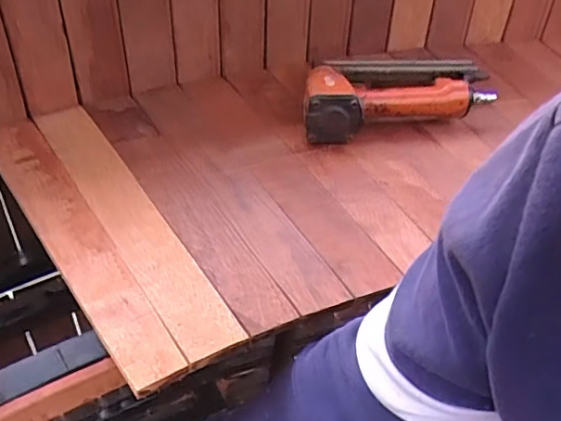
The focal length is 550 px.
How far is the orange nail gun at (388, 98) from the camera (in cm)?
67.8
